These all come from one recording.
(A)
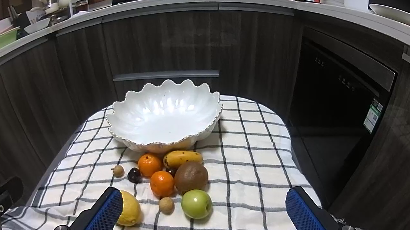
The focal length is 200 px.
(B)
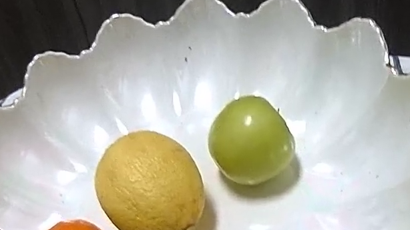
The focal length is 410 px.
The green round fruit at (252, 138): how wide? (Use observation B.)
0.044m

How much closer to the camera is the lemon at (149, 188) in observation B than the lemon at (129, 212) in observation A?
0.078m

